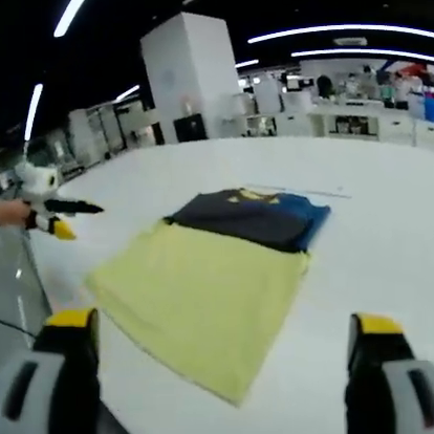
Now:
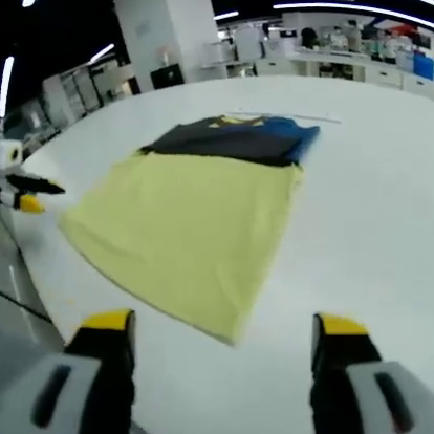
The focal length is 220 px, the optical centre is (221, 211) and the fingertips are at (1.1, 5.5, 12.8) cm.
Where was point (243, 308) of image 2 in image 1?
[248, 378]
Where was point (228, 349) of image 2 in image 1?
[232, 408]
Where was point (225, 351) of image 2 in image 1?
[230, 410]
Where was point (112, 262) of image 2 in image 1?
[138, 330]
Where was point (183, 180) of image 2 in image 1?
[204, 260]
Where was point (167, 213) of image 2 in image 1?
[188, 291]
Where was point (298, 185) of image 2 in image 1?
[305, 273]
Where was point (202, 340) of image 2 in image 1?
[213, 400]
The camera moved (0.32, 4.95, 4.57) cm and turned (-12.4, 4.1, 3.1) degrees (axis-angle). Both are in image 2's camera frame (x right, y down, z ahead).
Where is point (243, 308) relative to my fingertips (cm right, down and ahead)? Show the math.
Same point in image 1: (248, 378)
Lens distortion: too large to triangulate
Depth ≈ 16.3 cm
Right of the camera ≈ 1.8 cm
Down from the camera ≈ 7.7 cm
From the fingertips = (right, down, depth) − fingertips = (1.8, 7.7, 16.3) − (1.1, 5.5, 12.8) = (0.7, 2.2, 3.5) cm
Between the fingers? no
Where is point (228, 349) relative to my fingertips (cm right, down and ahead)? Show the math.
Same point in image 1: (232, 408)
Lens distortion: too large to triangulate
Depth ≈ 14.2 cm
Right of the camera ≈ 0.5 cm
Down from the camera ≈ 10.4 cm
From the fingertips = (right, down, depth) − fingertips = (0.5, 10.4, 14.2) − (1.1, 5.5, 12.8) = (-0.6, 4.9, 1.4) cm
Between the fingers? no
